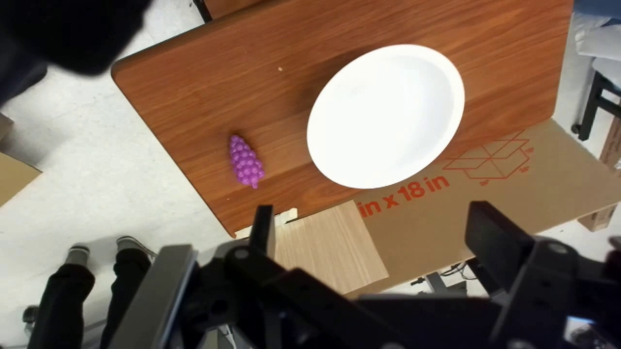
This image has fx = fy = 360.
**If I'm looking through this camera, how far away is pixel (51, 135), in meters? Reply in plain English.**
The range from the camera to pixel (51, 135) is 1.190m.

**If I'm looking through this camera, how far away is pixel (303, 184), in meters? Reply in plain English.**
The range from the camera to pixel (303, 184) is 0.573m.

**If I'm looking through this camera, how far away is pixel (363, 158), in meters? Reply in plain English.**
The range from the camera to pixel (363, 158) is 0.518m.

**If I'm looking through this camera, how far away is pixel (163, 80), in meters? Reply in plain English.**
The range from the camera to pixel (163, 80) is 0.426m.

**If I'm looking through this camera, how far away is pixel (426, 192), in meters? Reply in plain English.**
The range from the camera to pixel (426, 192) is 0.585m.

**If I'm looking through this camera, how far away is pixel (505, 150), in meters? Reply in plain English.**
The range from the camera to pixel (505, 150) is 0.590m.

